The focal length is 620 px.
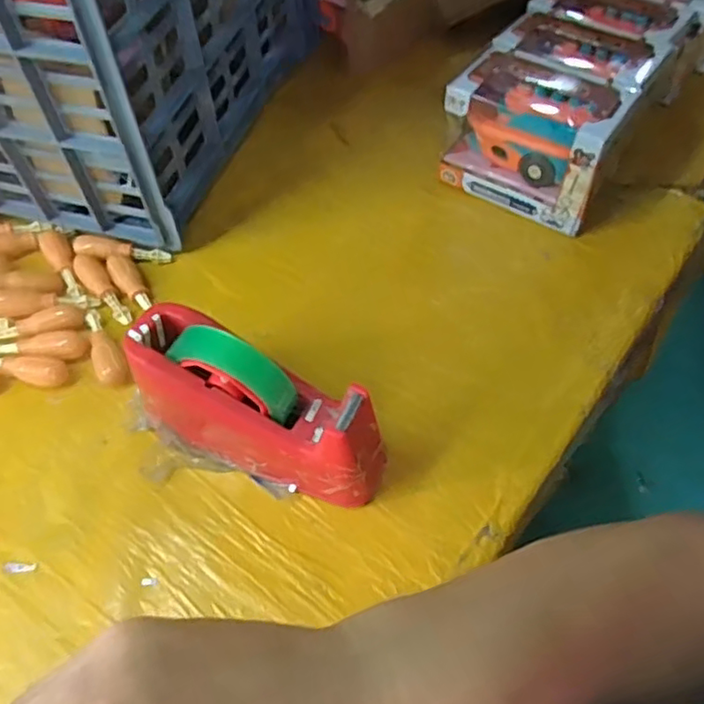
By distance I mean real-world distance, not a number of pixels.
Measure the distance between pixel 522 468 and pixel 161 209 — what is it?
0.405 m

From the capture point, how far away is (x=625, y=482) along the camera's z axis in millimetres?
1262

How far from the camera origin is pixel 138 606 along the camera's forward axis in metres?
0.447

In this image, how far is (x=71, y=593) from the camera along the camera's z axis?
0.453 metres

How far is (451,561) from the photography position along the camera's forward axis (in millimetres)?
465

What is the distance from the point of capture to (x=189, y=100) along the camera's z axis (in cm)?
62.0

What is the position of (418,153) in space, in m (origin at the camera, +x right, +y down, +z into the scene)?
(0.078, -0.234, 0.735)

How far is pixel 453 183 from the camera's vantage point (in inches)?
27.50

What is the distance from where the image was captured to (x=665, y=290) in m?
0.622

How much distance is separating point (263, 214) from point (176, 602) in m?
0.398

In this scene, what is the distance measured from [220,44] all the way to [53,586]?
1.755ft

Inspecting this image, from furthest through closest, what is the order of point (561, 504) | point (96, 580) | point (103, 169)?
point (561, 504) → point (103, 169) → point (96, 580)

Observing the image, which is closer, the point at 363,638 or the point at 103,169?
the point at 363,638

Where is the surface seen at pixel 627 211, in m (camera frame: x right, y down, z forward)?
(0.299, -0.153, 0.677)

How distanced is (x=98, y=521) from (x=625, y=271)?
0.536 metres

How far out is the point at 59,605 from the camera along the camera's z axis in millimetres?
448

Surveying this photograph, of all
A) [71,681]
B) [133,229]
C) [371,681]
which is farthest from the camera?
[133,229]

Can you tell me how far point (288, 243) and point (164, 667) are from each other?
1.661ft

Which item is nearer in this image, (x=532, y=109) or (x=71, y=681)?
(x=71, y=681)

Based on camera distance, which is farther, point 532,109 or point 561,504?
point 561,504

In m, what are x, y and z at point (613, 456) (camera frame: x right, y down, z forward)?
(0.530, 0.212, 1.263)

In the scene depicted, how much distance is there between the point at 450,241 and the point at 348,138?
0.215 m

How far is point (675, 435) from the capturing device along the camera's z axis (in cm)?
124.7
